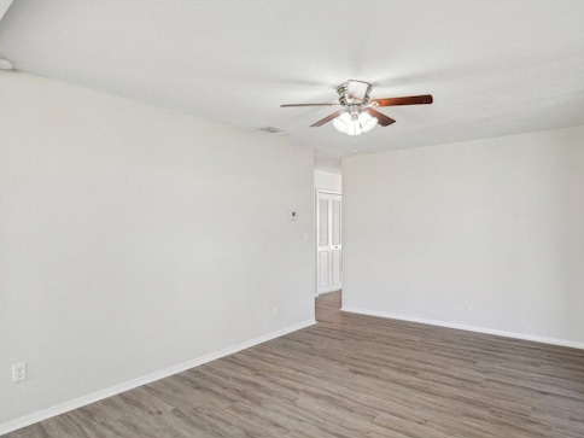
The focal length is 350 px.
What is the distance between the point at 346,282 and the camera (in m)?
5.88

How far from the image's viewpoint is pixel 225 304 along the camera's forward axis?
12.9ft

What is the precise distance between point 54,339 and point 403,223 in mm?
4472

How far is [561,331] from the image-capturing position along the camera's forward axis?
13.5 ft

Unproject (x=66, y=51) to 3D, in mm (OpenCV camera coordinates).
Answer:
(-1433, -1067, 2311)

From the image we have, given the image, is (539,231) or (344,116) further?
(539,231)

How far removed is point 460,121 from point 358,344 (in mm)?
2819

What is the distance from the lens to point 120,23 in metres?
1.98

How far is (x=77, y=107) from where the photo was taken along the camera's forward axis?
2.89 meters

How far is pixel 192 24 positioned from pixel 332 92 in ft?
4.33

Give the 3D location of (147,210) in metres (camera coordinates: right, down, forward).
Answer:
(-1.33, -0.07, 3.29)

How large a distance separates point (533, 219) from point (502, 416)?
8.77 feet

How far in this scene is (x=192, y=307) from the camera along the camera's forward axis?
3.62 metres

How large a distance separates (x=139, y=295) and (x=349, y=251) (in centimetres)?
355

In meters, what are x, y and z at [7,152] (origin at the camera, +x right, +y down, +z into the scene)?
(-2.00, -0.46, 2.54)

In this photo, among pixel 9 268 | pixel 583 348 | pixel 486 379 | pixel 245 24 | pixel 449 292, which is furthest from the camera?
pixel 449 292

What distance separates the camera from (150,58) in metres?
2.41

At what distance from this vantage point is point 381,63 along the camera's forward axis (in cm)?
242

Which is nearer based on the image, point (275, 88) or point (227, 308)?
point (275, 88)

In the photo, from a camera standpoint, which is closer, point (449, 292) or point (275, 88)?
point (275, 88)

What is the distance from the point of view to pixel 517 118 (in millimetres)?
3731

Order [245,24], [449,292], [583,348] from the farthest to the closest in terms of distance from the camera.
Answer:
[449,292] → [583,348] → [245,24]

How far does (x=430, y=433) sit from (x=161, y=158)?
3.20m
